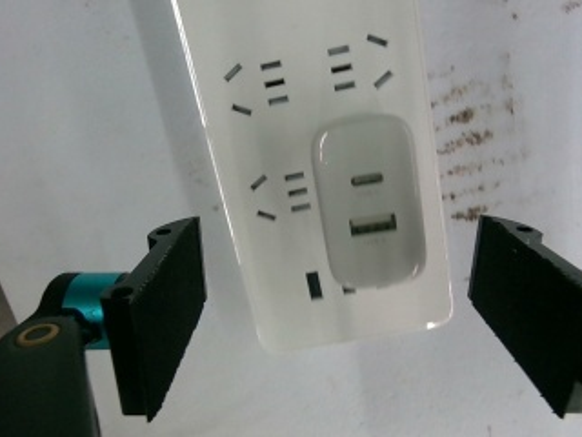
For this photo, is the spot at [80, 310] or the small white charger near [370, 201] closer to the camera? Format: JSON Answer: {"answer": "spot at [80, 310]"}
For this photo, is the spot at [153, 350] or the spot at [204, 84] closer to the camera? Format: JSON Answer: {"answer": "spot at [153, 350]"}
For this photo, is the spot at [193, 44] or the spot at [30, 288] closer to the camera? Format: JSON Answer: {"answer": "spot at [193, 44]"}
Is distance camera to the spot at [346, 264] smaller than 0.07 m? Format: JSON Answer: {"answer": false}
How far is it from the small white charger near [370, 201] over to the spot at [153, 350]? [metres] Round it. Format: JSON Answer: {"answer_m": 0.11}
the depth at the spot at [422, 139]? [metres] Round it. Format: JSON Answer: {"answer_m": 0.15}
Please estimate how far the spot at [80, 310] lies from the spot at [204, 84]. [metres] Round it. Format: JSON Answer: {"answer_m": 0.10}
